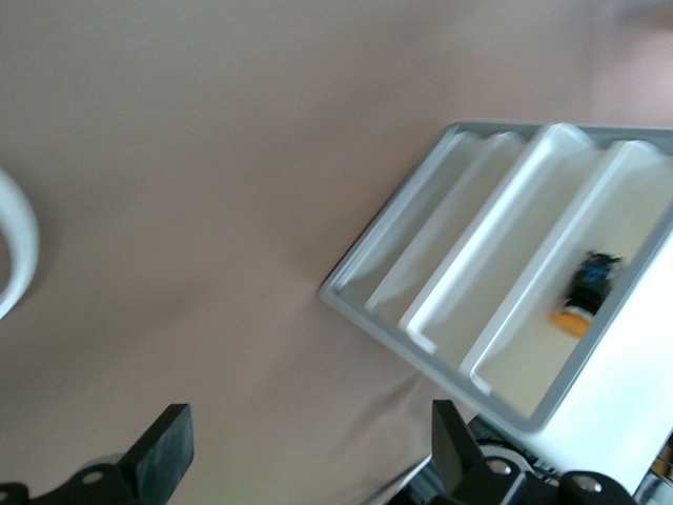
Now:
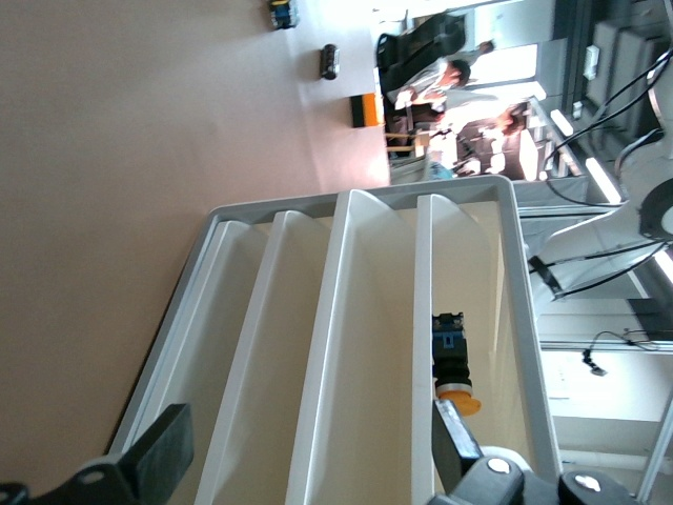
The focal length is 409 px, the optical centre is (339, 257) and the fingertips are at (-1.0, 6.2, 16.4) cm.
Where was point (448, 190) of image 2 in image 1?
[661, 140]
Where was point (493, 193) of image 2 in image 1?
out of view
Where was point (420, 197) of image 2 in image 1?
[616, 141]
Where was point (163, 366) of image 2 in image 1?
[379, 227]
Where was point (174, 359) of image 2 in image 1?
[387, 224]
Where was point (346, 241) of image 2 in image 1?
[529, 168]
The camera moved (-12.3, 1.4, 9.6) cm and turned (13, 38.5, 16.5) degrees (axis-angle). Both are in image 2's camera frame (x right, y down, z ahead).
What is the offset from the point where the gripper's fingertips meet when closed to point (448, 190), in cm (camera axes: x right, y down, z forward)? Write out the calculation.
Match in image 1: (661, 140)
Lens distortion: small
Corrected for the turn = (661, 140) rotated by (-13, -38.5, -16.5) degrees = (312, 220)
Disparity in x = 312 - 448 = -136 px
Pixels from centre = 312 - 339 = -27 px
Depth = (focal length * move right - pixels from centre * move ahead) / disparity = (409 * (-12.3) - (-27) * 9.6) / (-136) = (-5030.7 - (-259.2)) / (-136) = -4771.5 / (-136) = 35.1 cm
Right of the camera = (x - centre x) * depth / focal length = (448 - 339) * 35.1 / 409 = 9.4 cm
Down from the camera = (y - centre y) * depth / focal length = (190 - 257) * 35.1 / 409 = -5.7 cm
Offset = (right, down, depth) - fingertips = (9.4, -5.7, 35.1) - (-1.0, 6.2, 16.4) = (10.4, -11.9, 18.7) cm
Between the fingers? no
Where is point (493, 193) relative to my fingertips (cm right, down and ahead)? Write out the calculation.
Match in image 1: out of view, so can't triangulate
Estimated depth ~ 34.1 cm
Right of the camera = (x - centre x) * depth / focal length = (493 - 339) * 34.1 / 409 = 12.8 cm
Down from the camera = (y - centre y) * depth / focal length = (193 - 257) * 34.1 / 409 = -5.3 cm
Offset = (right, down, depth) - fingertips = (12.8, -5.3, 34.1) - (-1.0, 6.2, 16.4) = (13.8, -11.5, 17.7) cm
Between the fingers? no
